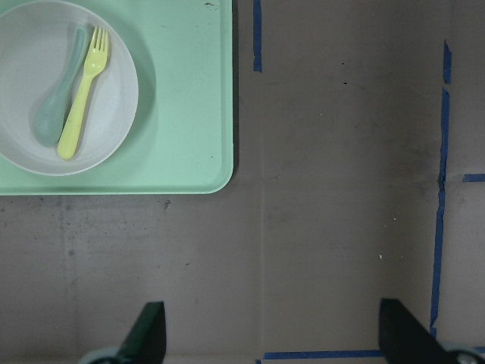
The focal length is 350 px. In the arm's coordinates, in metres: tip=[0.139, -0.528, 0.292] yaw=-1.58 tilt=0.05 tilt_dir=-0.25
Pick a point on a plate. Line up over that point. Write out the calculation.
Plate: pixel (38, 29)
Spot straight below the gripper: (252, 216)
Offset right in the image ≈ -0.252 m
Offset up in the image ≈ 0.230 m
Image right, in the arm's axes = (cos(yaw), sin(yaw)) = (cos(-1.58), sin(-1.58)) = (-0.009, -1.000)
Image up, in the arm's axes = (-sin(yaw), cos(yaw)) = (1.000, -0.009)
Move = offset right * image right + offset up * image up = -0.252 * (-0.009, -1.000) + 0.230 * (1.000, -0.009) = (0.232, 0.250) m
Goal = tip + move = (0.139, -0.528) + (0.232, 0.250) = (0.371, -0.278) m
Distance to move = sqrt(0.232^2 + 0.250^2) = 0.341 m
Lined up before the move (within 0.02 m)? 0.341 >= 0.02, so no
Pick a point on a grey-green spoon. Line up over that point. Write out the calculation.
Grey-green spoon: pixel (51, 114)
Spot straight below the gripper: (252, 216)
Offset right in the image ≈ -0.242 m
Offset up in the image ≈ 0.131 m
Image right, in the arm's axes = (cos(yaw), sin(yaw)) = (cos(-1.58), sin(-1.58)) = (-0.009, -1.000)
Image up, in the arm's axes = (-sin(yaw), cos(yaw)) = (1.000, -0.009)
Move = offset right * image right + offset up * image up = -0.242 * (-0.009, -1.000) + 0.131 * (1.000, -0.009) = (0.133, 0.241) m
Goal = tip + move = (0.139, -0.528) + (0.133, 0.241) = (0.272, -0.287) m
Distance to move = sqrt(0.133^2 + 0.241^2) = 0.275 m
Lined up before the move (within 0.02 m)? 0.275 >= 0.02, so no
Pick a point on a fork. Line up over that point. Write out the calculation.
Fork: pixel (96, 57)
Spot straight below the gripper: (252, 216)
Offset right in the image ≈ -0.182 m
Offset up in the image ≈ 0.195 m
Image right, in the arm's axes = (cos(yaw), sin(yaw)) = (cos(-1.58), sin(-1.58)) = (-0.009, -1.000)
Image up, in the arm's axes = (-sin(yaw), cos(yaw)) = (1.000, -0.009)
Move = offset right * image right + offset up * image up = -0.182 * (-0.009, -1.000) + 0.195 * (1.000, -0.009) = (0.197, 0.180) m
Goal = tip + move = (0.139, -0.528) + (0.197, 0.180) = (0.336, -0.348) m
Distance to move = sqrt(0.197^2 + 0.180^2) = 0.267 m
Lined up before the move (within 0.02 m)? 0.267 >= 0.02, so no
